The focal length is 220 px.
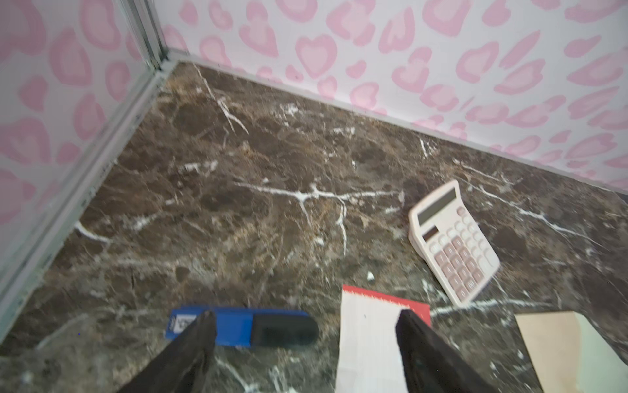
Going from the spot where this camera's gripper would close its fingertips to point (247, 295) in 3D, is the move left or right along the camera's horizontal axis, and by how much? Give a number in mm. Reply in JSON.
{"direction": "left", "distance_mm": 68}

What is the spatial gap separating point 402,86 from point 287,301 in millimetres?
405

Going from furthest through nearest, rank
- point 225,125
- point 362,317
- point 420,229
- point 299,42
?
point 299,42
point 225,125
point 420,229
point 362,317

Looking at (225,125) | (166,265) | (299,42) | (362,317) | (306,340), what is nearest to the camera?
(306,340)

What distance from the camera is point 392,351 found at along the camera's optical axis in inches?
10.63

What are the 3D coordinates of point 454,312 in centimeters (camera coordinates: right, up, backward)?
(21.0, -15.3, -30.8)

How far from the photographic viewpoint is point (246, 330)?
0.206m

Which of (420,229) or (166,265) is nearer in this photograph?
(166,265)

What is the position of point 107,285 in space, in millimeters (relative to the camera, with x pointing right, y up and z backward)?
(-214, -90, -238)

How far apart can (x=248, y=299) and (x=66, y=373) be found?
169 millimetres

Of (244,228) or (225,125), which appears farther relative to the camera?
(225,125)

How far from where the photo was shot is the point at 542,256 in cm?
38.4

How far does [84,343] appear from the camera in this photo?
0.215 meters

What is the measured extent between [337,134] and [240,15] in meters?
0.241

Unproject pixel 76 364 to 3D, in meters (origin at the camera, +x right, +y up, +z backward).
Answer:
(-0.218, -0.149, -0.208)

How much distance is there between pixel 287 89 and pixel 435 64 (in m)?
0.263

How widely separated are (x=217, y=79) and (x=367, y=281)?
1.317ft

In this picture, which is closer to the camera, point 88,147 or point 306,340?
point 306,340

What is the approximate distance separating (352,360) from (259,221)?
0.194 meters

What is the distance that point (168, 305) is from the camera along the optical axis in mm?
242

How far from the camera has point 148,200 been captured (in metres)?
0.283

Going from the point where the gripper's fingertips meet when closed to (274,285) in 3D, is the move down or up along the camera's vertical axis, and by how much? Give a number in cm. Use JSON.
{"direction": "down", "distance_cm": 5.3}

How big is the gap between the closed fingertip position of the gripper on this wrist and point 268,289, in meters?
0.190

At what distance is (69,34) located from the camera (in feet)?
0.922

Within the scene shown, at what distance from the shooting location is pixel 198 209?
29.2 cm

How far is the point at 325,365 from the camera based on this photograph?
0.823 feet

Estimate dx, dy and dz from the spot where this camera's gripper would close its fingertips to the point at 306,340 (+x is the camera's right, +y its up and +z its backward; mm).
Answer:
(2, -74, -110)
